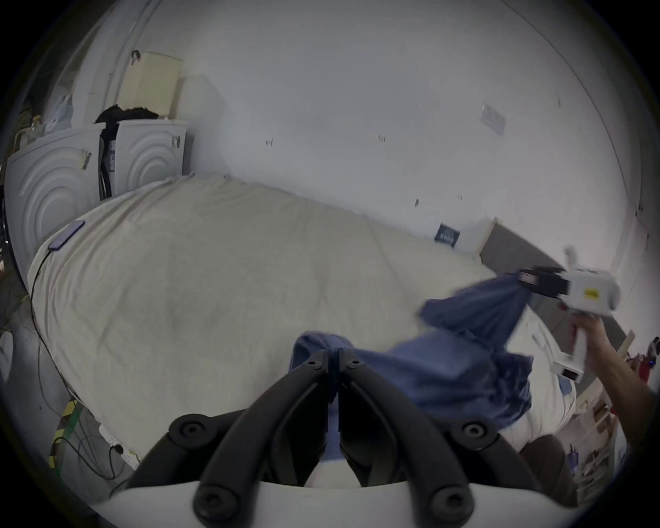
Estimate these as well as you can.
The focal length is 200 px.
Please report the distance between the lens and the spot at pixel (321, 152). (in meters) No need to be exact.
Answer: 1.03 meters
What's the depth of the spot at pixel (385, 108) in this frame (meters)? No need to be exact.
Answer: 0.86 meters
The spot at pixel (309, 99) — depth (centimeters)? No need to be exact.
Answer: 87 centimeters
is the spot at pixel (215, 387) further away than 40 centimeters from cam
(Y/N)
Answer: N
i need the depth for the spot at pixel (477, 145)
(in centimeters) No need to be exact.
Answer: 88 centimeters
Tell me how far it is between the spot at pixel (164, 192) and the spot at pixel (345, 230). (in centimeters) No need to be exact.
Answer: 77 centimeters
